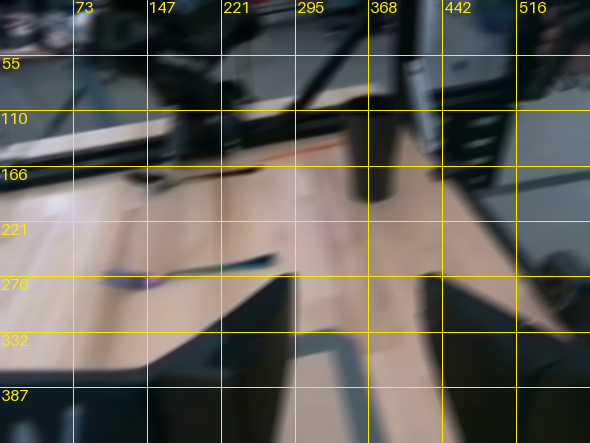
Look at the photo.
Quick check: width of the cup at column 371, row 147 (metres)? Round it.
0.06 meters

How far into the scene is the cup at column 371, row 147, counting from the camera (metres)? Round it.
0.49 meters

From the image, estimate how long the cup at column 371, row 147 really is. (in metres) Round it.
0.14 meters

